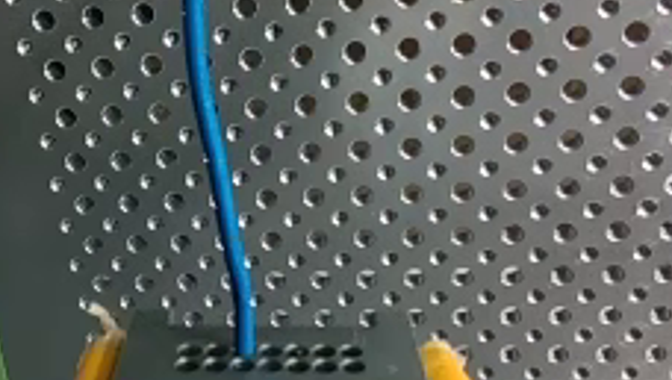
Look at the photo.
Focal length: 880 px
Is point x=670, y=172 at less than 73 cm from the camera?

yes

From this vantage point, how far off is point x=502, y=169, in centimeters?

36.1 cm

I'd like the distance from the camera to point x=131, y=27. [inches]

13.6 in

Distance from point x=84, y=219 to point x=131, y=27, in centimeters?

9.0 cm

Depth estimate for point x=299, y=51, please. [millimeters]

349 mm

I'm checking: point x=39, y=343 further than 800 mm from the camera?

no

